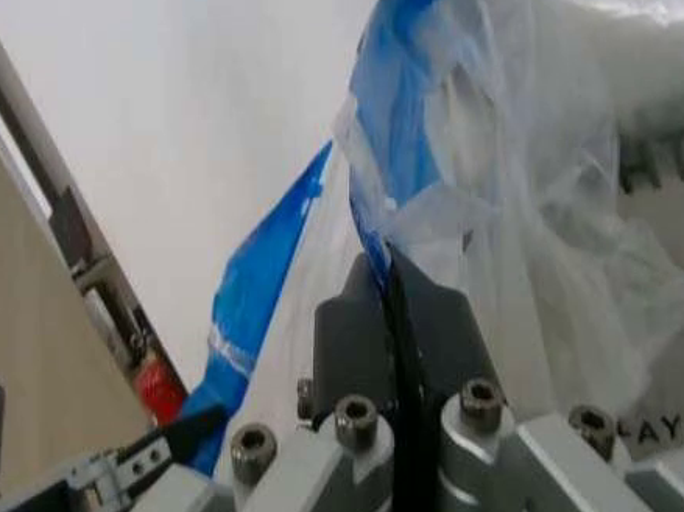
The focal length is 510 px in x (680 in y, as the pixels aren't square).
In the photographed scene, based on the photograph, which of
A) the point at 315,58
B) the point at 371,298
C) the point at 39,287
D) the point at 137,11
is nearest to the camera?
the point at 371,298

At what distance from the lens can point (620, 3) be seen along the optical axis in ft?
1.054

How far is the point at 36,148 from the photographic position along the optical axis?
347.2cm

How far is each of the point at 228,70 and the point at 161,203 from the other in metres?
0.264

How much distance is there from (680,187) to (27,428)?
2068 millimetres

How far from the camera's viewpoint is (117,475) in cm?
26.6

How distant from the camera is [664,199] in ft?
1.127

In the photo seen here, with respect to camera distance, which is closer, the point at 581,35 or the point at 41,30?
the point at 581,35

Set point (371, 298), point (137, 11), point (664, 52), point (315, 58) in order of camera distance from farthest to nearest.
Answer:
point (137, 11)
point (315, 58)
point (664, 52)
point (371, 298)

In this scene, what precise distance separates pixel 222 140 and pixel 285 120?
118mm

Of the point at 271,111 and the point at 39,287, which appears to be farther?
the point at 39,287

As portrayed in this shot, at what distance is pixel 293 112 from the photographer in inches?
21.70

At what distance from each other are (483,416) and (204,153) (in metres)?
0.628

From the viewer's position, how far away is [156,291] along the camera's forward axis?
2.954ft

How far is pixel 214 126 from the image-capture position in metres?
0.637

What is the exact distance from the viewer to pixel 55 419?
186.2 centimetres

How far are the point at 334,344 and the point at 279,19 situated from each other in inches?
18.03

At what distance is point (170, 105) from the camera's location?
672 mm

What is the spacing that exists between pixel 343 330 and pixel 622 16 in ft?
0.983

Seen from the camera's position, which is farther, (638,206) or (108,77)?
(108,77)

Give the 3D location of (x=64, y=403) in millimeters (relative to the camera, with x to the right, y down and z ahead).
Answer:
(-1073, 428, 1895)

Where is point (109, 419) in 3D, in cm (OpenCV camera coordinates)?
(-94.8, 49.9, 200.7)

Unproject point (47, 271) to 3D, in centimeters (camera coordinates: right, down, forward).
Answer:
(-114.7, 4.6, 191.9)
